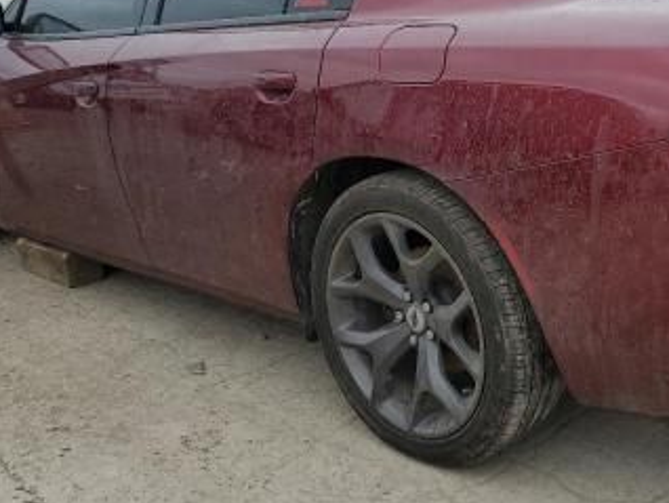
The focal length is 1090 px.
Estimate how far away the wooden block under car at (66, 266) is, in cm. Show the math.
Edges: (14, 247), (103, 277)
True span ~ 37.7 cm
Span in pixels = sqrt((103 - 14)**2 + (277 - 247)**2) = 94 px
Distance from the camera = focal length * true span / span in pixels = 1090 * 37.7 / 94 = 437.2 cm
